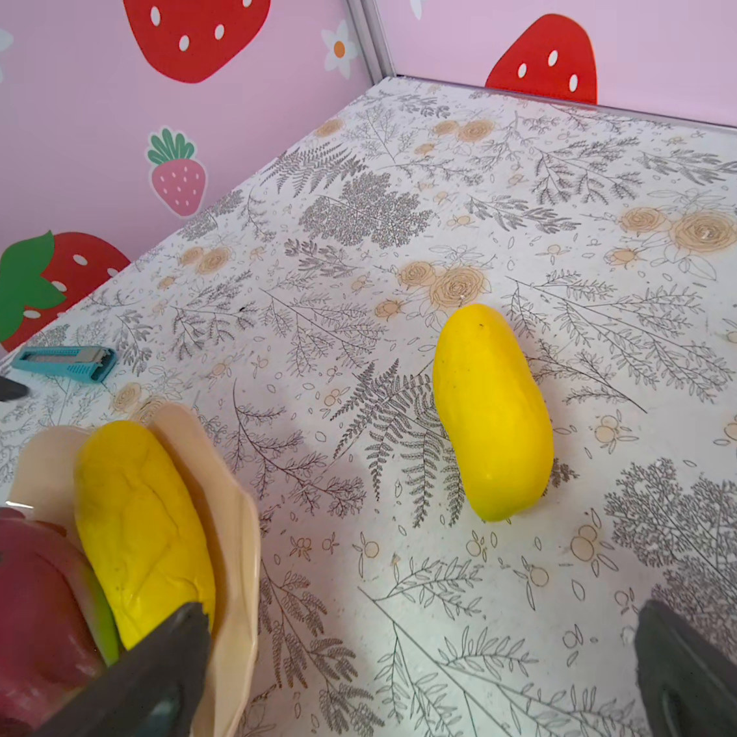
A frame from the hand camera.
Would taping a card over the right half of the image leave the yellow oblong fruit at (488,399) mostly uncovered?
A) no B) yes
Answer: A)
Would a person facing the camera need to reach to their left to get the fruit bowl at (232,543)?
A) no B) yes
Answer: A)
